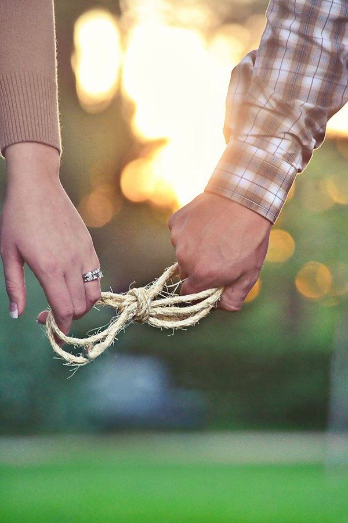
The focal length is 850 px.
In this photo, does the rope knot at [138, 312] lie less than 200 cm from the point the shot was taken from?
yes

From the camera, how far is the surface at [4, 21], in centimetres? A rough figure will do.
about 84 cm

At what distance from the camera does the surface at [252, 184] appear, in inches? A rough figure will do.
about 32 in

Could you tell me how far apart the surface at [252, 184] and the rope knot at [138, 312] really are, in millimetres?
about 163 mm

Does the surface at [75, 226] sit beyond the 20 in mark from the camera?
yes

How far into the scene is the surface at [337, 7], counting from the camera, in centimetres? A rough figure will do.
about 83 cm

